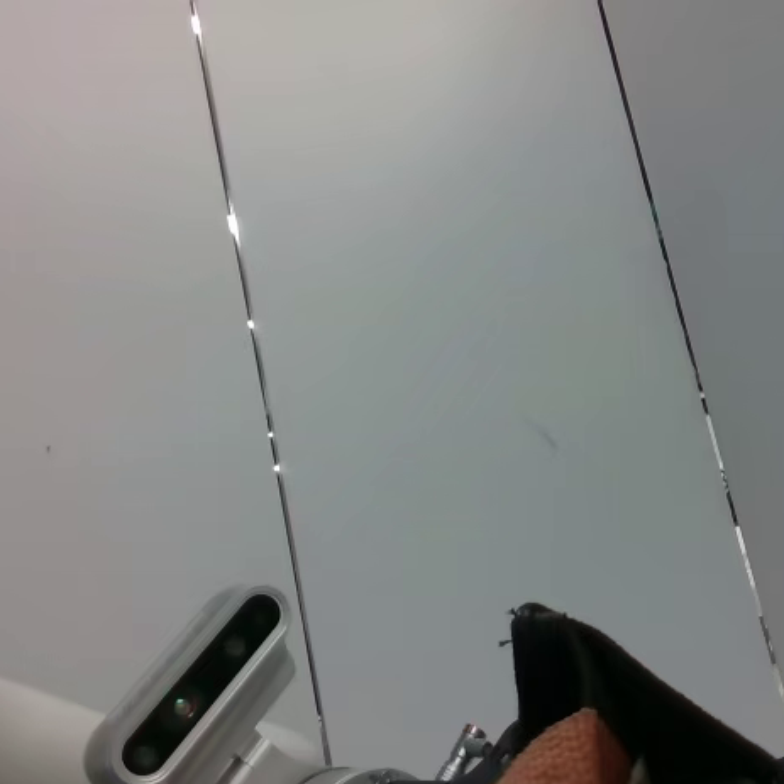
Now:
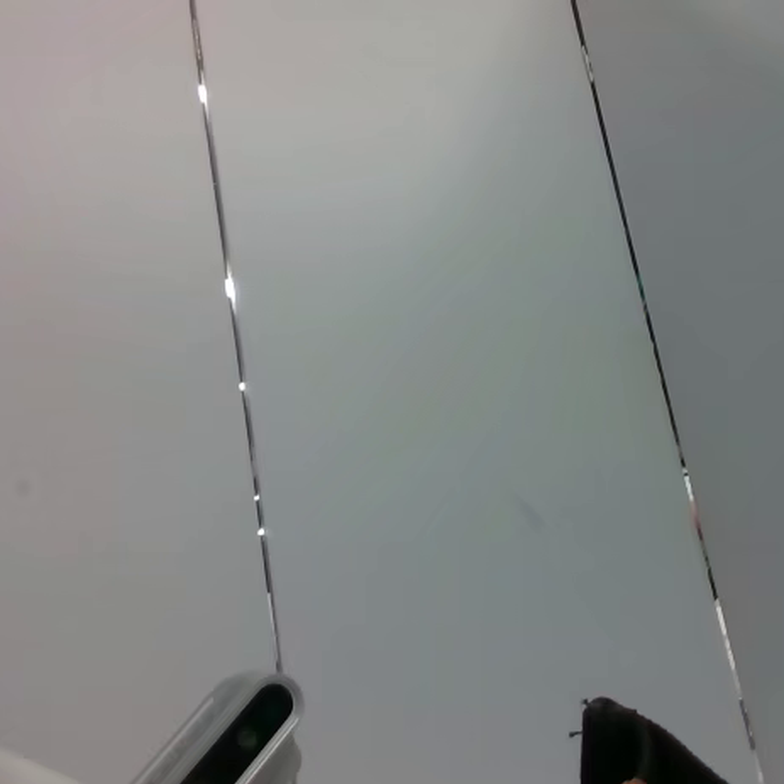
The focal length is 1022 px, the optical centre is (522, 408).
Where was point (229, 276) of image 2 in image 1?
[232, 213]
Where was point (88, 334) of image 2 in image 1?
[93, 275]
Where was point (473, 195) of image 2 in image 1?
[476, 118]
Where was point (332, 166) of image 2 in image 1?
[331, 94]
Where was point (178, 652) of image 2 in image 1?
[200, 587]
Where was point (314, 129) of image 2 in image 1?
[310, 56]
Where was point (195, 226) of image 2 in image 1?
[194, 161]
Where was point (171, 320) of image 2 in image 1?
[175, 258]
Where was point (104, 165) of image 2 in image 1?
[98, 101]
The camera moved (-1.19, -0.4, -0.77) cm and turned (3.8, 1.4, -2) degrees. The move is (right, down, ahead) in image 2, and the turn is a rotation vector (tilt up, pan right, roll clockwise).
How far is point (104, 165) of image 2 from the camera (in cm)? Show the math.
In image 1: (98, 101)
Lens distortion: small
With the camera's turn undone = (98, 101) rotated by (-3.8, -1.4, 2) degrees = (86, 156)
Parallax in x = 86 − 104 = -18 px
Pixels from centre = 86 − 522 = -436 px
Depth = (focal length × move right − pixels from centre × move ahead) / parallax = (1022 × (-1.19) − (-436) × (-0.77)) / (-18) = (-1216.18 − 335.72) / (-18) = -1551.9 / (-18) = 86.2 cm
